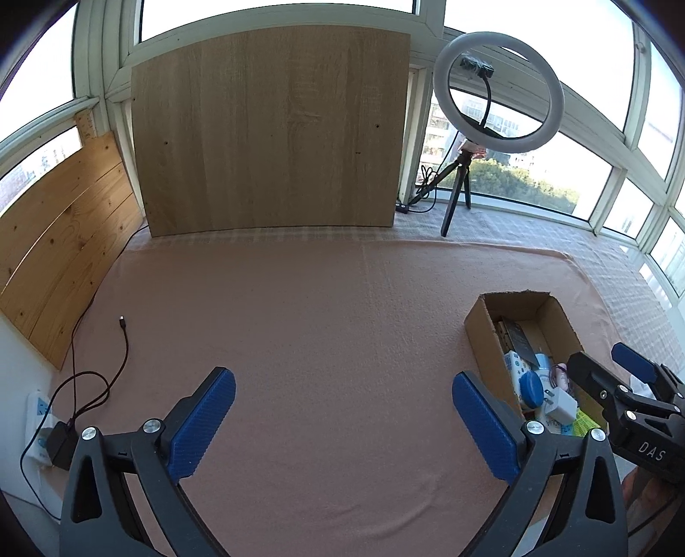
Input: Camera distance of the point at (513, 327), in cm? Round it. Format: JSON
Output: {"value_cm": 35}
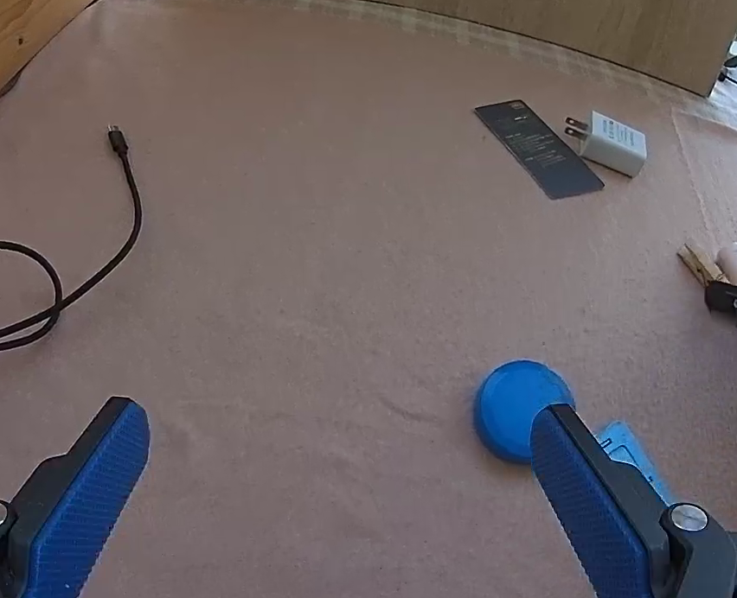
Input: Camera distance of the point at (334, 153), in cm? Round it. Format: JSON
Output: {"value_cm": 32}
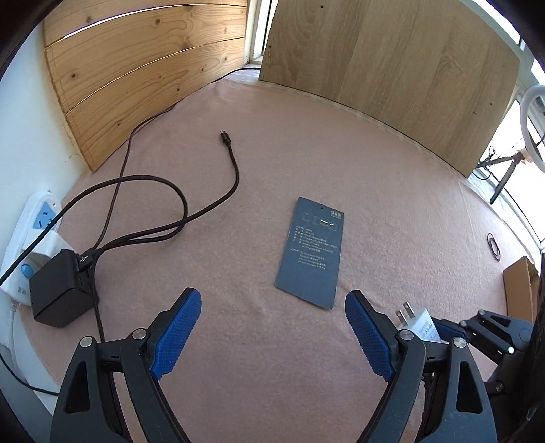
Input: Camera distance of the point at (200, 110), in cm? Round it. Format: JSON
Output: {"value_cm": 27}
